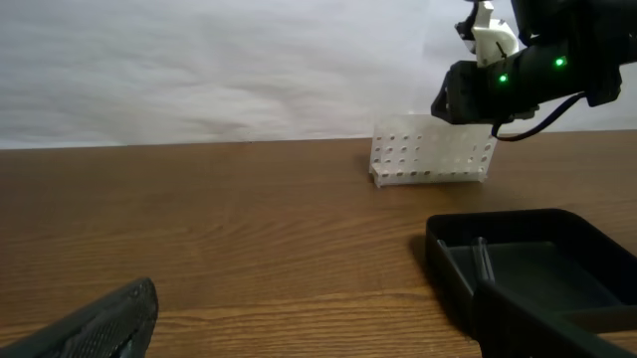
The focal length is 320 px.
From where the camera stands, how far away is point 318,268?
0.342 meters

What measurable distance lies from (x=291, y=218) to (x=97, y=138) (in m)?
0.427

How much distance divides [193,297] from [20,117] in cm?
51.9

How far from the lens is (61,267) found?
1.102 ft

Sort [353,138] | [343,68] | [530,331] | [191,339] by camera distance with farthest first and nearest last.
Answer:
[353,138] > [343,68] > [191,339] > [530,331]

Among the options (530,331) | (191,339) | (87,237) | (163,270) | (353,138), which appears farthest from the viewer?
(353,138)

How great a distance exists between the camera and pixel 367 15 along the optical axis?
1.777 ft

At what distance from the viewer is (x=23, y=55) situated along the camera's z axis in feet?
1.671

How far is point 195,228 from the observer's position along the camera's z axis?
0.397m

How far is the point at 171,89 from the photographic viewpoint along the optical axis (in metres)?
0.562

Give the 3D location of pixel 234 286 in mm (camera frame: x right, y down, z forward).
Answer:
(-78, 106, 318)

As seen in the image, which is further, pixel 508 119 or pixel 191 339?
pixel 508 119

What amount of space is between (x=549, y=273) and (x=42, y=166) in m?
0.730

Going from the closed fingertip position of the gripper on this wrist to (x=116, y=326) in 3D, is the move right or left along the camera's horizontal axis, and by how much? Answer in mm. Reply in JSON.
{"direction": "left", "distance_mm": 48}

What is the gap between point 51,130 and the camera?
0.573 m

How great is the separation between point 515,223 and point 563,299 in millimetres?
88

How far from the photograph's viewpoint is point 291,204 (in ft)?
1.468

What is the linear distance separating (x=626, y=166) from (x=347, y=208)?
0.532m

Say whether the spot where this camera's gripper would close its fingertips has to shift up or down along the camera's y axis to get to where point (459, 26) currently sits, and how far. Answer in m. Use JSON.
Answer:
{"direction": "up", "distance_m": 0.223}

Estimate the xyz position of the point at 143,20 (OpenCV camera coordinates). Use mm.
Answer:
(-267, -252, 504)

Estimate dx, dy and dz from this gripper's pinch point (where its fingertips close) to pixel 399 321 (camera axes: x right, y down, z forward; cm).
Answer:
(7.8, 9.1, 19.1)

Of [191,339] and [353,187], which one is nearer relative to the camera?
[191,339]

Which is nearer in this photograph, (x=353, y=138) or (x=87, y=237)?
(x=87, y=237)

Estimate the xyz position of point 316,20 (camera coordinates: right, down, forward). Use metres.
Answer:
(0.005, -0.267, 0.536)

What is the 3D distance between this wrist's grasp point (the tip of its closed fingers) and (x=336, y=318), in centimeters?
21.3

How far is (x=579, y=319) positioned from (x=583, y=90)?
0.627 ft

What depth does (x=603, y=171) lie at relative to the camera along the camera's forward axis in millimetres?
554
